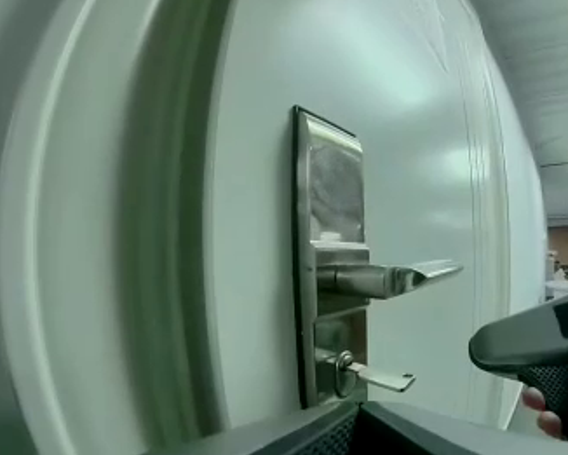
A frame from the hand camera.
How far into the scene is the lock plate seen at <331, 178>, counting from the camera? approx. 19.7cm
distance point <459, 58> and the lever seen at <382, 281> approx. 74.7cm
Point <504, 107> farther than the lever seen at <382, 281> by? approx. 83.0cm
Calculate the distance from the lock plate seen at <331, 178> to point <122, 405>. approx. 20.1cm
Point <396, 122> farther than point <122, 405> by? approx. 16.5cm
Point <493, 353> is how far from the camera? approx. 10.4cm
Point <371, 112> farther than point <241, 239> by? approx. 9.9cm
